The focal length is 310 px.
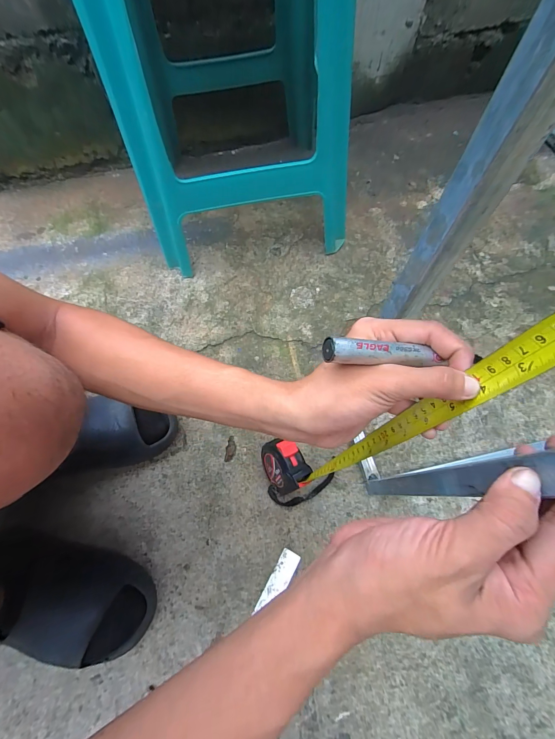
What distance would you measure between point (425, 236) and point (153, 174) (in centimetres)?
46.1

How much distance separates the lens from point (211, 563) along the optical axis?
1.476 ft

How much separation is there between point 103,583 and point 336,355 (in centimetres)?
45.3

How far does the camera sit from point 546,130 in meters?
0.12

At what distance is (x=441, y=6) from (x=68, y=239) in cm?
92.5

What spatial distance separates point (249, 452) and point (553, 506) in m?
0.41

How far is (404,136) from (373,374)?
0.85m

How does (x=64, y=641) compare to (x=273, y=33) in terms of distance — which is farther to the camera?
(x=273, y=33)

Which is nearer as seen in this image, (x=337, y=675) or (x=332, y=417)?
(x=332, y=417)

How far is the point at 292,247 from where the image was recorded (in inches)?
25.91

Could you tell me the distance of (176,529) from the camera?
46.6cm

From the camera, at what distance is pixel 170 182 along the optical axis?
0.48m

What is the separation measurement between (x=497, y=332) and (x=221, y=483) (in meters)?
0.55

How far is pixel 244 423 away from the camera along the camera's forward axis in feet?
0.79

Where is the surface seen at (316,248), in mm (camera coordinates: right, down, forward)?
(82, -257, 654)

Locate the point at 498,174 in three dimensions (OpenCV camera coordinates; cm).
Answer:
(9.6, -8.5, 13.5)

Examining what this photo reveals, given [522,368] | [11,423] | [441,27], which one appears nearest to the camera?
[11,423]

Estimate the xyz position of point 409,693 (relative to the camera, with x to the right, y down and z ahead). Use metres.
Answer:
(0.165, 0.405, 0.386)

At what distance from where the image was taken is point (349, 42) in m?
0.37

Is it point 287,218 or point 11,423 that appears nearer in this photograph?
point 11,423

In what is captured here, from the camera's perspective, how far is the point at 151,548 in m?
0.46

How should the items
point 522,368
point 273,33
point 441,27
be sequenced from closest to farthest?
point 522,368 → point 273,33 → point 441,27

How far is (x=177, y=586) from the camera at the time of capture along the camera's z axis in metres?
0.44
